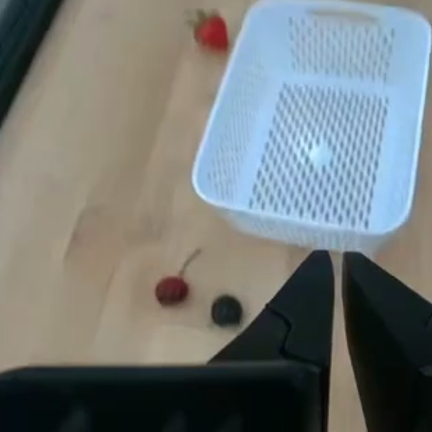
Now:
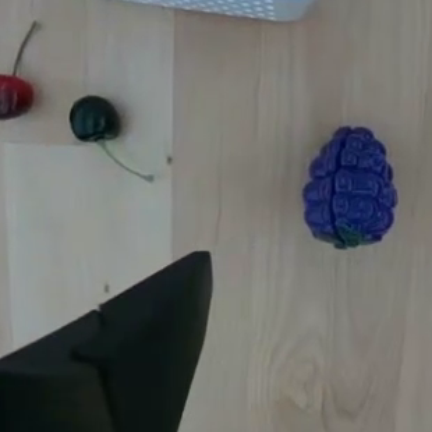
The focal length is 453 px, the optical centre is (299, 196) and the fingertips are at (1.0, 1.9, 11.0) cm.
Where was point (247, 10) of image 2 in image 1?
[342, 244]
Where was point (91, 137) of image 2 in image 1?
[224, 323]
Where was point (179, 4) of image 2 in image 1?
[298, 239]
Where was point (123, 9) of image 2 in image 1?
[255, 242]
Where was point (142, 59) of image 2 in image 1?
[264, 274]
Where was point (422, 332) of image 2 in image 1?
out of view
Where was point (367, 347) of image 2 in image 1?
out of view
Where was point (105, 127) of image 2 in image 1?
[234, 318]
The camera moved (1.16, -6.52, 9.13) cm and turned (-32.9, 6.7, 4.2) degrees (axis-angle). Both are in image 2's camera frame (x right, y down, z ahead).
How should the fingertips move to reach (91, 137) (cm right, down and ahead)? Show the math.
Match in image 1: (224, 323)
Lens distortion: small
Without the rotation = (224, 323) rotated by (32.9, -6.7, -4.2) degrees = (166, 63)
Parallax in x = 166 − 91 = 75 px
Pixels from centre = 166 − 299 = -133 px
Depth = (focal length × move right − pixels from centre × move ahead) / parallax = (453 × 1.16 − (-133) × 9.13) / 75 = (525.48 − (-1214.29)) / 75 = 1739.77 / 75 = 23.2 cm
Right of the camera = (x − centre x) × depth / focal length = (91 − 299) × 23.2 / 453 = -10.7 cm
Down from the camera = (y − centre y) × depth / focal length = (137 − 196) × 23.2 / 453 = -3.0 cm
Offset = (right, down, depth) − fingertips = (-10.7, -3.0, 23.2) − (1.0, 1.9, 11.0) = (-11.7, -4.9, 12.2) cm
Between the fingers? no
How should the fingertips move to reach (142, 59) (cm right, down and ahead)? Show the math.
Match in image 1: (264, 274)
Lens distortion: small
Without the rotation = (264, 274) rotated by (32.9, -6.7, -4.2) degrees = (200, 6)
Parallax in x = 200 − 142 = 58 px
Pixels from centre = 200 − 299 = -99 px
Depth = (focal length × move right − pixels from centre × move ahead) / parallax = (453 × 1.16 − (-99) × 9.13) / 58 = (525.48 − (-903.87)) / 58 = 1429.35 / 58 = 24.6 cm
Right of the camera = (x − centre x) × depth / focal length = (142 − 299) × 24.6 / 453 = -8.5 cm
Down from the camera = (y − centre y) × depth / focal length = (59 − 196) × 24.6 / 453 = -7.4 cm
Offset = (right, down, depth) − fingertips = (-8.5, -7.4, 24.6) − (1.0, 1.9, 11.0) = (-9.5, -9.3, 13.6) cm
Between the fingers? no
